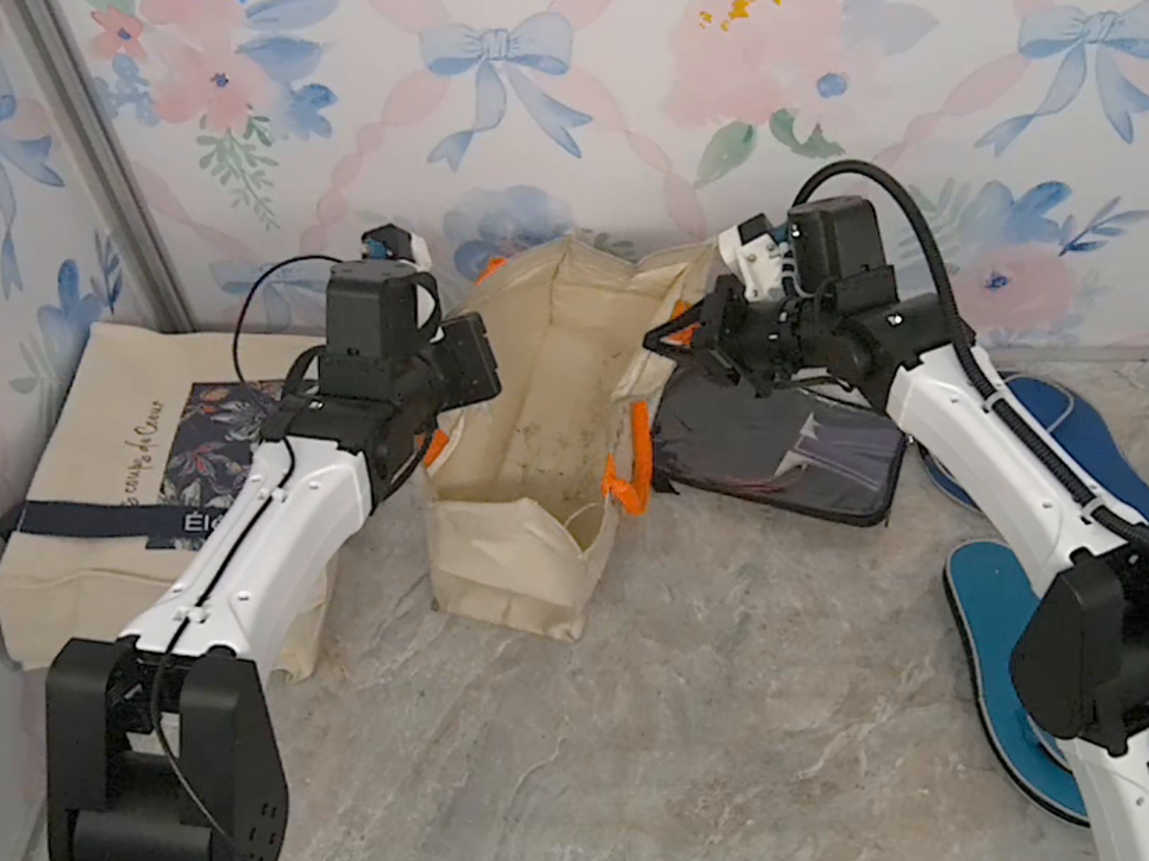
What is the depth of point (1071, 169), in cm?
108.0
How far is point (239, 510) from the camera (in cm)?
57.3
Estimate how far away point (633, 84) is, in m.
1.008
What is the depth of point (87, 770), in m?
0.472
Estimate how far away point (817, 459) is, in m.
1.102
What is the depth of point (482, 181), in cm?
108.6
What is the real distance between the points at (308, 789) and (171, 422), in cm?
37.0
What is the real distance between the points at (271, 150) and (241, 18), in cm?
13.9
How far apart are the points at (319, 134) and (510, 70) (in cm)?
20.9
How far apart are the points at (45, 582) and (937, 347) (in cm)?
71.1
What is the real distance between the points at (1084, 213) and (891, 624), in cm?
50.0
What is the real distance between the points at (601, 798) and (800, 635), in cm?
24.6
